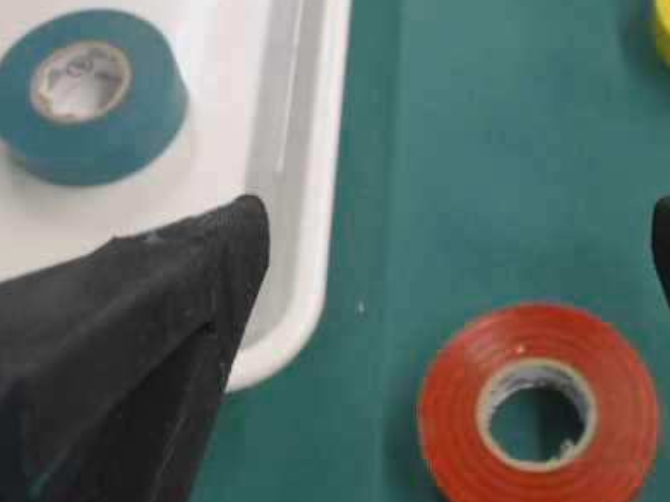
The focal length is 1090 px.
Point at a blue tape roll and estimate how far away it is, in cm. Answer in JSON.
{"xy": [84, 100], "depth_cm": 42.8}
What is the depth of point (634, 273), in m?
0.380
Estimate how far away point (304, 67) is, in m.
0.413
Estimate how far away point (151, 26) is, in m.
0.422
